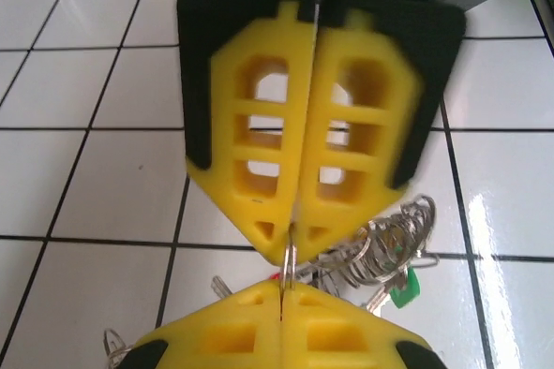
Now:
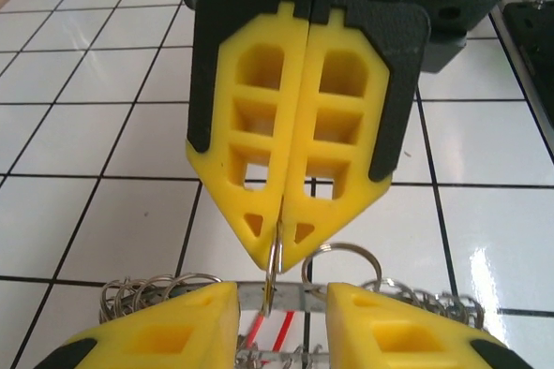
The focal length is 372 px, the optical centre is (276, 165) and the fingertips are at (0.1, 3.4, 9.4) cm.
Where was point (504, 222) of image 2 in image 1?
[518, 167]
